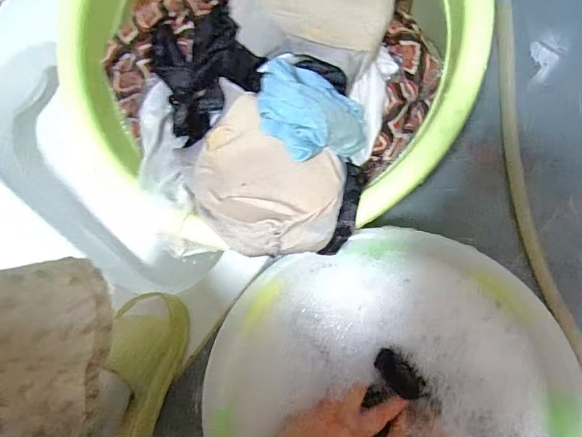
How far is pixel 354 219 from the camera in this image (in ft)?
1.125

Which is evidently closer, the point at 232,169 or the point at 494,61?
the point at 232,169

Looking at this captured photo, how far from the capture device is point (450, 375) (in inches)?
15.02

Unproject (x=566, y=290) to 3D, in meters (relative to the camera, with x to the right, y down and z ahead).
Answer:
(0.325, 0.084, 0.451)

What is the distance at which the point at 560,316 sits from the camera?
43.5 centimetres

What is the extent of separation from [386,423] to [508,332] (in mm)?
159

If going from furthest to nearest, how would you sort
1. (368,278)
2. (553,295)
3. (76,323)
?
(553,295) → (368,278) → (76,323)

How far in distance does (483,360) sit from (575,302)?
0.163 meters

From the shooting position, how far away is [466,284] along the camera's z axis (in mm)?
383

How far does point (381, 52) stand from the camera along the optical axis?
0.379 meters

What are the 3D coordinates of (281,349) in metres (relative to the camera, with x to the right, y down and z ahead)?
(-0.009, 0.132, 0.410)

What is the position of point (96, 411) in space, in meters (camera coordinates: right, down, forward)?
(-0.193, 0.194, 0.426)

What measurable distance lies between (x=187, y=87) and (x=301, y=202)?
0.571 ft

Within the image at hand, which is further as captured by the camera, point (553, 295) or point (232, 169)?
point (553, 295)

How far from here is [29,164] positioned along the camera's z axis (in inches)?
27.75

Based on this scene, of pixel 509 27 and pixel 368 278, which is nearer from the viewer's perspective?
pixel 368 278

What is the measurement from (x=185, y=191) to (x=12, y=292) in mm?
154

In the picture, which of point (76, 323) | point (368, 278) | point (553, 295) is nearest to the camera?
point (76, 323)

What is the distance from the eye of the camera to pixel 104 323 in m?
0.372

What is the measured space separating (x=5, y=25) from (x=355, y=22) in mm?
582

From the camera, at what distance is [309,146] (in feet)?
1.196

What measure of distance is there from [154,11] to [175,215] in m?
0.198

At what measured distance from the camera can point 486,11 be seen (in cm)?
32.4
